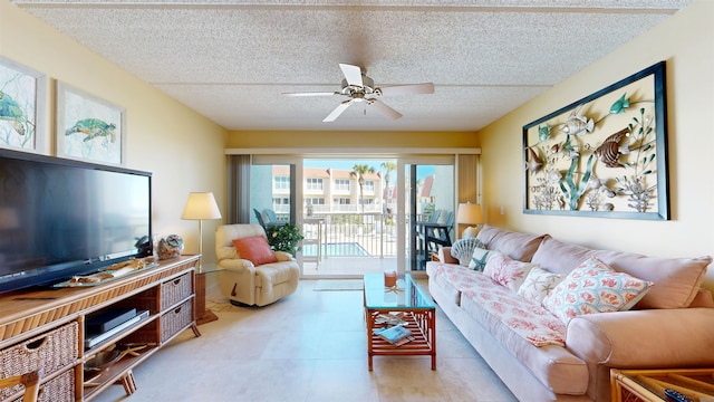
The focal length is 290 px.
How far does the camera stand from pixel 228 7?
1.68m

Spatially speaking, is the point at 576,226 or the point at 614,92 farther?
the point at 576,226

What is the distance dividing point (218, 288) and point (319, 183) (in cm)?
724

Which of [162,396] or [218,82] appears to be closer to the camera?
[162,396]

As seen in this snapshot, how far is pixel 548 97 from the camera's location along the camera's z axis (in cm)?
292

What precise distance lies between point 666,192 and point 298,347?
2.76 meters

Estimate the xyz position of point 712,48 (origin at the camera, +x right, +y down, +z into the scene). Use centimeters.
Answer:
(192, -82, 157)

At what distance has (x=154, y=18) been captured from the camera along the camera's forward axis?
1.77 meters

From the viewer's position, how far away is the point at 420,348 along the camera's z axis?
2104mm

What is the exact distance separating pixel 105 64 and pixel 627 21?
3.68 meters

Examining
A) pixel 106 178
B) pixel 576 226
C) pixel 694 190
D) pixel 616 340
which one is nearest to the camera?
pixel 616 340

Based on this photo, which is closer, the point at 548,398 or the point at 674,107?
the point at 548,398

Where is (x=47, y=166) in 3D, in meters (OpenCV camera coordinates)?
(-1.69, -0.19, 1.59)

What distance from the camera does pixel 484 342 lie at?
1962 mm

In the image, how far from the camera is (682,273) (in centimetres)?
154

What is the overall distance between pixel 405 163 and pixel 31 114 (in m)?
3.90

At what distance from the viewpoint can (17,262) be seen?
145cm

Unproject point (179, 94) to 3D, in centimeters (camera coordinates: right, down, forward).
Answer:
(-183, -110, 300)

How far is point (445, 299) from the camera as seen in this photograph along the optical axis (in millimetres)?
2689

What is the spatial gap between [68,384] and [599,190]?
359cm

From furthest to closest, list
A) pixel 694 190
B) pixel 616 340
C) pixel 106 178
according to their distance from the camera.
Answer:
1. pixel 106 178
2. pixel 694 190
3. pixel 616 340

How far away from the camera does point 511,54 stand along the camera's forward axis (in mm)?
2186

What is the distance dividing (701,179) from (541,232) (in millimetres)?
1461
